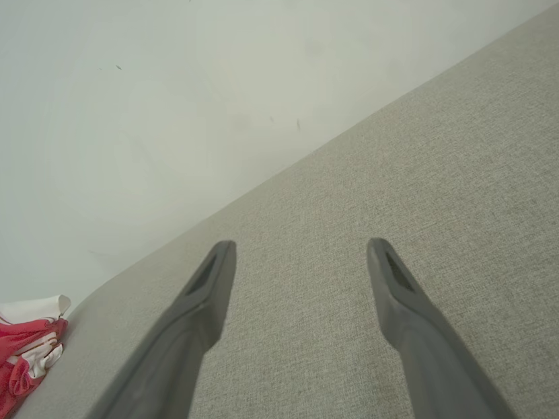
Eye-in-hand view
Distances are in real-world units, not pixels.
how far between pixel x=485, y=294 and pixel x=387, y=181
No need to be exact. Write numbers in words.
=> thirteen centimetres
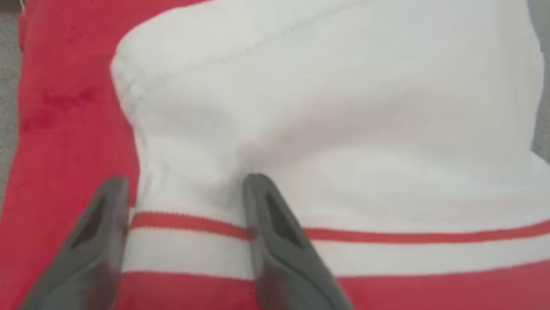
how far between pixel x=112, y=14 and pixel x=3, y=7
No need to be exact. Write numbers in words.
=> five centimetres
